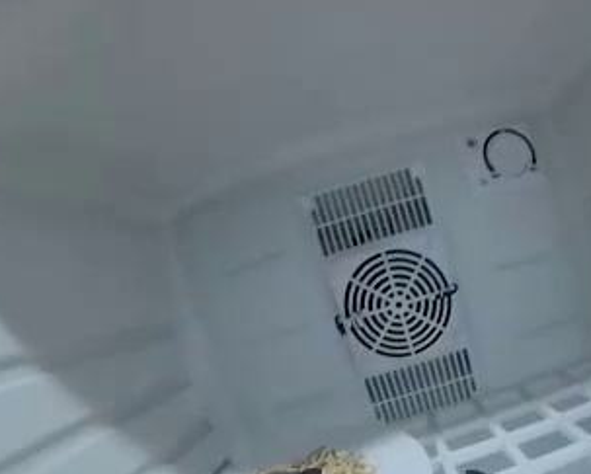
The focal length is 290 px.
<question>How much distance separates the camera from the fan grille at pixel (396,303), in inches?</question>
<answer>8.0in</answer>
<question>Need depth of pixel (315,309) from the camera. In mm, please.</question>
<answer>224mm</answer>
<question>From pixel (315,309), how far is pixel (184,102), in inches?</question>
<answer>6.2in</answer>
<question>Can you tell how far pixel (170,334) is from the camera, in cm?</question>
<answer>23.2cm</answer>
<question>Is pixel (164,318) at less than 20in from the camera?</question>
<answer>Yes</answer>
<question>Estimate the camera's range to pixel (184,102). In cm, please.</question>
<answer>16.5cm</answer>
